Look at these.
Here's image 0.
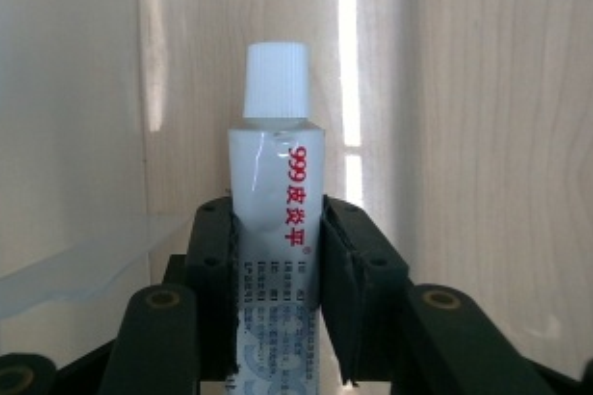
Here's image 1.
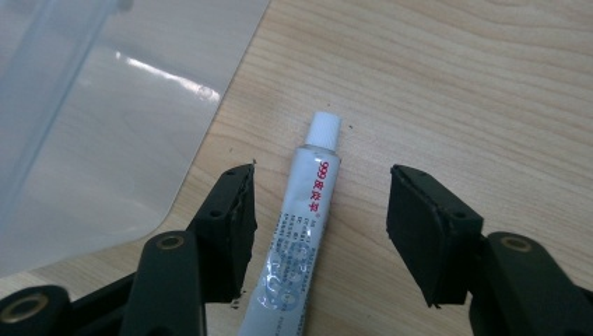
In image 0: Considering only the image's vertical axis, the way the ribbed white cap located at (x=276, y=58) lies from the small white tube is up.
